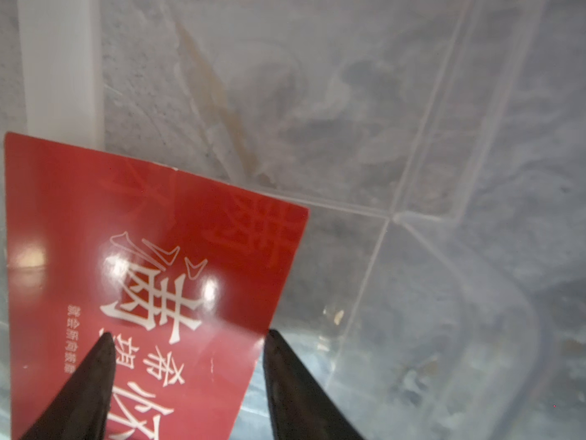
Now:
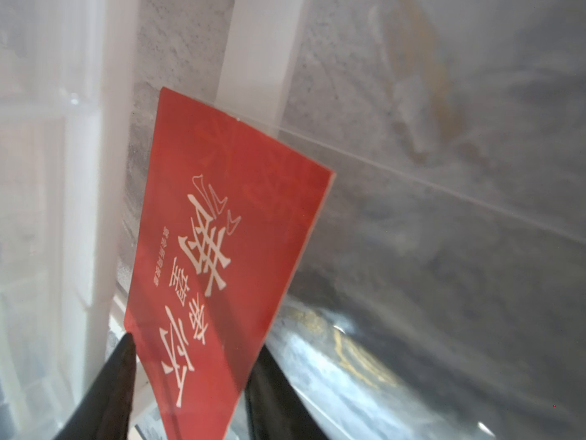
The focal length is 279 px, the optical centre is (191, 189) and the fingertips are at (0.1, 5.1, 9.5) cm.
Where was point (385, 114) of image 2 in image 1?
[204, 155]
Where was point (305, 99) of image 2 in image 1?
[137, 145]
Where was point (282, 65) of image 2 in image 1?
[100, 110]
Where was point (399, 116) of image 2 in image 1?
[215, 156]
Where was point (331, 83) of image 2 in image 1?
[157, 131]
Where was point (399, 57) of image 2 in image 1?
[205, 108]
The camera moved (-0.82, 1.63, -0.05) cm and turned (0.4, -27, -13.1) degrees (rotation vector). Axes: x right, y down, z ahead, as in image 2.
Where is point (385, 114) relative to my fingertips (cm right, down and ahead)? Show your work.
Same point in image 1: (204, 155)
Lens distortion: small
Corrected for the turn = (204, 155) rotated by (-0.4, 27, 13.1) degrees = (358, 173)
Parallax in y = 173 - 114 = 59 px
Pixels from centre = 173 - 189 = -16 px
Depth = (focal length * move down - pixels from centre * move ahead) / parallax = (279 * 1.63 - (-16) * (-0.05)) / 59 = (454.77 - 0.8) / 59 = 453.97 / 59 = 7.7 cm
Right of the camera ≈ 5.4 cm
Down from the camera ≈ -1.9 cm
From the fingertips = (right, down, depth) - fingertips = (5.4, -1.9, 7.7) - (0.1, 5.1, 9.5) = (5.3, -7.0, -1.8) cm
Between the fingers? no
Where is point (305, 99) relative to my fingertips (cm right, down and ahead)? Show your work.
Same point in image 1: (137, 145)
Lens distortion: small
Corrected for the turn = (137, 145) rotated by (-0.4, 27, 13.1) degrees = (282, 150)
Parallax in y = 150 - 99 = 51 px
Pixels from centre = 150 - 189 = -39 px
Depth = (focal length * move down - pixels from centre * move ahead) / parallax = (279 * 1.63 - (-39) * (-0.05)) / 51 = (454.77 - 1.95) / 51 = 452.82 / 51 = 8.9 cm
Right of the camera ≈ 3.6 cm
Down from the camera ≈ -2.7 cm
From the fingertips = (right, down, depth) - fingertips = (3.6, -2.7, 8.9) - (0.1, 5.1, 9.5) = (3.5, -7.8, -0.6) cm
Between the fingers? no
